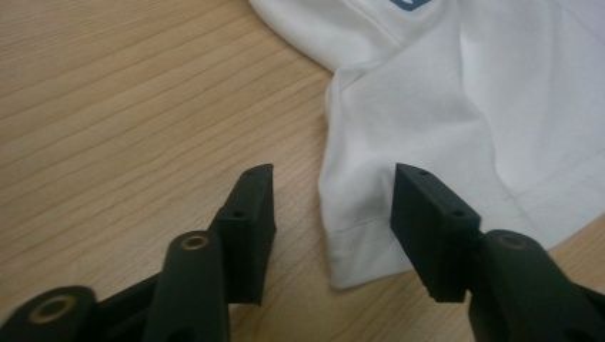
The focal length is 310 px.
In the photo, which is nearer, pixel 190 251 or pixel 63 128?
pixel 190 251

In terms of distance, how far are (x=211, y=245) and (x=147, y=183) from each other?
6.2cm

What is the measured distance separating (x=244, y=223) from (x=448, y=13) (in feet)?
0.494

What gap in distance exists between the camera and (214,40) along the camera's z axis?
0.464 ft

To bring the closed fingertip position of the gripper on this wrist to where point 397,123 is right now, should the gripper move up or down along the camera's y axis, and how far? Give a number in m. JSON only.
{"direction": "up", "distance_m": 0.028}

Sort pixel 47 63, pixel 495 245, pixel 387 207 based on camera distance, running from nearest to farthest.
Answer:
pixel 495 245, pixel 387 207, pixel 47 63

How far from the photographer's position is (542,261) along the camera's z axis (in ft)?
0.191

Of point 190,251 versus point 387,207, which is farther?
point 387,207

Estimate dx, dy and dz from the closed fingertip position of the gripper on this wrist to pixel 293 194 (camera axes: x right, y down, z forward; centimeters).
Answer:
(-1.3, 0.1, 0.2)

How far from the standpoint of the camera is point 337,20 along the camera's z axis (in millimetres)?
148

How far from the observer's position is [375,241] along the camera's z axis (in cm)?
10.8

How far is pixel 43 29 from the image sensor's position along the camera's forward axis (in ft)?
0.446

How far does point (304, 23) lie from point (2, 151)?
0.131 m

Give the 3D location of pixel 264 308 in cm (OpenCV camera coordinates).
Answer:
(-1.2, 4.4, 10.0)

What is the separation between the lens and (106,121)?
121 millimetres

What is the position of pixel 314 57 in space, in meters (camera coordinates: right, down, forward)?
(0.005, -0.052, 0.141)

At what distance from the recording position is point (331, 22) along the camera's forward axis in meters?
0.148

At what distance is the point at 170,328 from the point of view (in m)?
0.046

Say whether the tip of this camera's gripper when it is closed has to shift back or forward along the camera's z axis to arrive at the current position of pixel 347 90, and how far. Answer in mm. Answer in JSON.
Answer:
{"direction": "forward", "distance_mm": 20}

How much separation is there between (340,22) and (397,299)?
124mm

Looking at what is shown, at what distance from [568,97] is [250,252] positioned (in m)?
0.166

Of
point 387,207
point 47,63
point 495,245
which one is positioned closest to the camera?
point 495,245

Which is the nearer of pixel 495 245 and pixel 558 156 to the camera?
pixel 495 245

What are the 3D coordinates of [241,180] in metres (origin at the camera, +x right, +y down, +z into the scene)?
(-0.017, 0.003, 0.087)

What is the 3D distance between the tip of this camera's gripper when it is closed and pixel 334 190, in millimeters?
3

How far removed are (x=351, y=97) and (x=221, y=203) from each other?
0.069 meters

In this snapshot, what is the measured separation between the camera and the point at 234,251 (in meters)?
0.070
